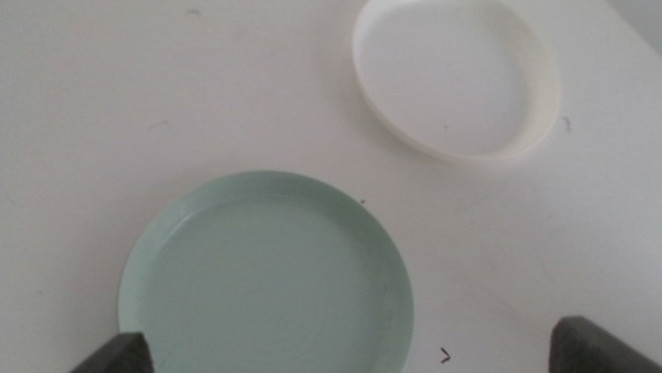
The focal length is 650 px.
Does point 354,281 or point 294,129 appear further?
point 294,129

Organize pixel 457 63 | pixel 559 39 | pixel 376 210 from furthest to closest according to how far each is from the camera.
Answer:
pixel 559 39, pixel 457 63, pixel 376 210

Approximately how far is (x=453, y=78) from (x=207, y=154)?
24.1 cm

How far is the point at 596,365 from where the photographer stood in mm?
98

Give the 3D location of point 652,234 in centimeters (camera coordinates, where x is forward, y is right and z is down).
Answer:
(56.5, 28.0, 4.2)

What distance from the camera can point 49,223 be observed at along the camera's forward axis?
442 mm

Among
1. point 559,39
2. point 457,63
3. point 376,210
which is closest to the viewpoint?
point 376,210

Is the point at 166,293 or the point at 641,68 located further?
the point at 641,68

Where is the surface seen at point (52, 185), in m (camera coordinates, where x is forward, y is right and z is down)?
(0.459, -0.196, 0.000)

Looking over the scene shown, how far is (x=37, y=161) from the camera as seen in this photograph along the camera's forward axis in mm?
468

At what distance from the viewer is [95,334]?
1.337 feet

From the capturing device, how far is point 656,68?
692 mm

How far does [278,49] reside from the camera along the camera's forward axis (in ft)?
1.899

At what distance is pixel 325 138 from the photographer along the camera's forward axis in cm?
53.5

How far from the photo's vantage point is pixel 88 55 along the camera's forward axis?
0.530m

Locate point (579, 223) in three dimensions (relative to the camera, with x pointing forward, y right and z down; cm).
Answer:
(55.2, 21.1, 3.1)

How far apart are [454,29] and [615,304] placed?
29.7 cm

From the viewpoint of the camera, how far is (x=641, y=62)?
27.15 inches

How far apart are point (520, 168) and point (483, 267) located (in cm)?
11.3

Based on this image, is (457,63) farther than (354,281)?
Yes

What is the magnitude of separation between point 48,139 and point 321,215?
208 mm

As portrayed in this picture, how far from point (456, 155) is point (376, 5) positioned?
182 mm

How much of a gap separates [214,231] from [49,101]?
165 mm
